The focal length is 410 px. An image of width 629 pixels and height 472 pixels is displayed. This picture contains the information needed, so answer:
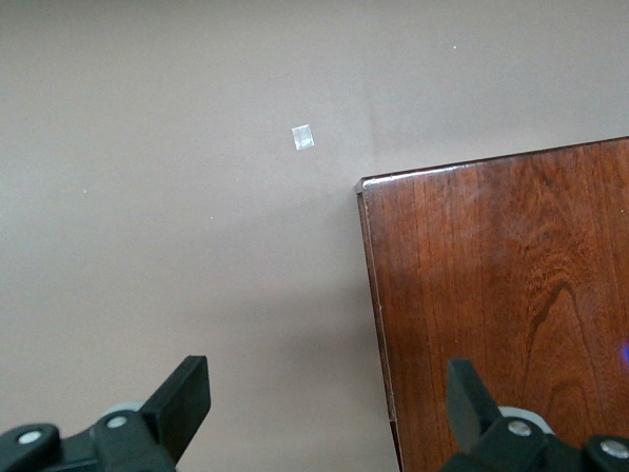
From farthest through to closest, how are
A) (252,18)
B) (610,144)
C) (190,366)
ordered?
(252,18) → (610,144) → (190,366)

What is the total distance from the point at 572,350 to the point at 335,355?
30.5 centimetres

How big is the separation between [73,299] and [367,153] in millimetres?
467

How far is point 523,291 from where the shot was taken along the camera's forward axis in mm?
345

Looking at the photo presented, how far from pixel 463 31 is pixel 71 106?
0.538 metres

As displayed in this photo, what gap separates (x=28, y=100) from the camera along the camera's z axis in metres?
0.572

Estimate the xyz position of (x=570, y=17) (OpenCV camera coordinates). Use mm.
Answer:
(329, -281, 519)

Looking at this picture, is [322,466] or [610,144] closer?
[610,144]

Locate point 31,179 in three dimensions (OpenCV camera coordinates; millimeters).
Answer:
(-399, -79, 580)

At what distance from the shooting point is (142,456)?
0.091m

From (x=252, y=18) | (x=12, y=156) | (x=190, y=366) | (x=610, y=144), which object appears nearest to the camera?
(x=190, y=366)

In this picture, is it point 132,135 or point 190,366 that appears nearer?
point 190,366

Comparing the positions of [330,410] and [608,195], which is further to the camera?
[330,410]

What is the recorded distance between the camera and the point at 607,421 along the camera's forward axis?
35.2 centimetres

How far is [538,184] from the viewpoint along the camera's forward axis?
338mm

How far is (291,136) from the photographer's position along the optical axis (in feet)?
1.816

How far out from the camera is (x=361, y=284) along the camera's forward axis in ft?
1.844

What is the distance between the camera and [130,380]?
59.3 cm

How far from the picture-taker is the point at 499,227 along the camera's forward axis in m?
0.342

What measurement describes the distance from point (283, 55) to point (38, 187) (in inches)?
15.36

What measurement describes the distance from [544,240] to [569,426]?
170mm

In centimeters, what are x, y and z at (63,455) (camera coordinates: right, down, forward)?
(-6.5, 5.7, 10.5)

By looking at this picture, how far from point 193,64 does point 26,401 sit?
1.798 ft
